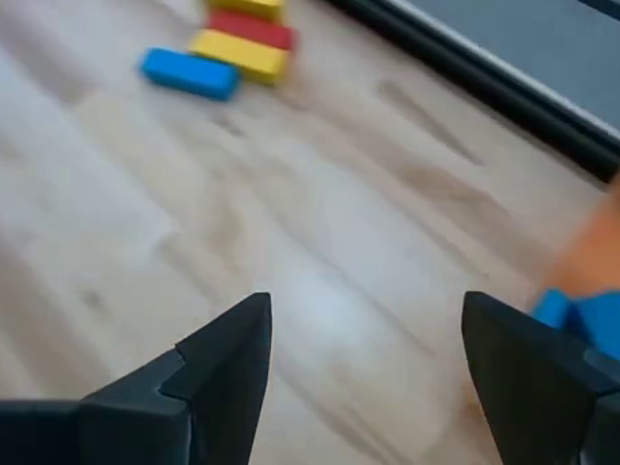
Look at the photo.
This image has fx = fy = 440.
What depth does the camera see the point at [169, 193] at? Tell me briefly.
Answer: About 32.1 cm from the camera.
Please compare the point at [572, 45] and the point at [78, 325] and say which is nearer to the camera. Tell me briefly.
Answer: The closer one is the point at [78, 325].
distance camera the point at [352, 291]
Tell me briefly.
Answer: It's 28.1 cm away.
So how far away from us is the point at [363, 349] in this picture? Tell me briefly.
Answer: 26.5 cm from the camera.
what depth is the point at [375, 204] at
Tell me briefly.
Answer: It's 30.5 cm away.
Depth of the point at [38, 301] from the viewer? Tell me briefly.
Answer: The depth is 29.4 cm.
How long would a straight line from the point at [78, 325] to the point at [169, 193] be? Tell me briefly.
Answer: Looks like 10.6 cm.
